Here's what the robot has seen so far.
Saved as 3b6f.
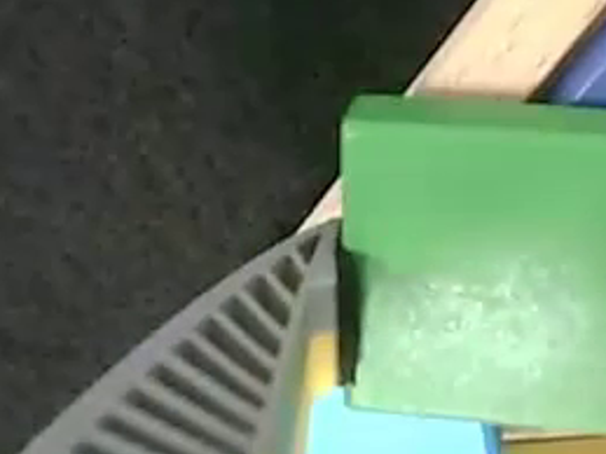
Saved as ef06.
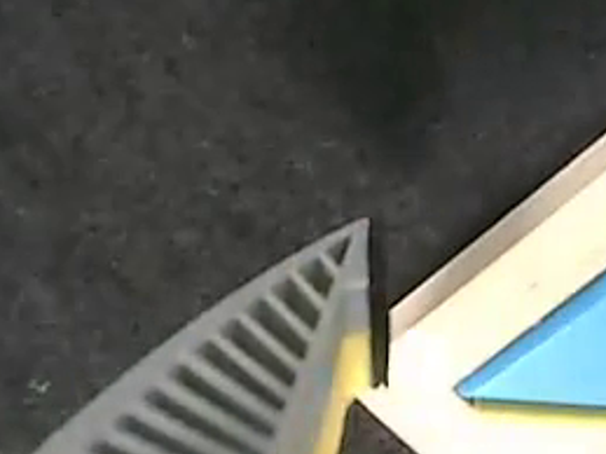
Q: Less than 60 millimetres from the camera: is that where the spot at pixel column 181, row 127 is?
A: no
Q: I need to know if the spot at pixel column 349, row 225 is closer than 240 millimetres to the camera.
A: yes
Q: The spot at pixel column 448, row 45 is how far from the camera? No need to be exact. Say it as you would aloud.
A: one hundred sixteen millimetres
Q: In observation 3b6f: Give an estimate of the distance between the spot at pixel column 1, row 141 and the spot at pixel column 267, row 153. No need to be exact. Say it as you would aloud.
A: thirty-one millimetres
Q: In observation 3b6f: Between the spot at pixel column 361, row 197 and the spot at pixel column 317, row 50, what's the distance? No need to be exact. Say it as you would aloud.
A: seventeen millimetres
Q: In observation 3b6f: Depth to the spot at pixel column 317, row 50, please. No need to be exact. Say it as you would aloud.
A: one hundred seventeen millimetres
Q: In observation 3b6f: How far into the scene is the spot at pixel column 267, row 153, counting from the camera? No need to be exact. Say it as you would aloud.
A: one hundred twenty-four millimetres
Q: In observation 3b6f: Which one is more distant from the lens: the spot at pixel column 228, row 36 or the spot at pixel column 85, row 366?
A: the spot at pixel column 85, row 366
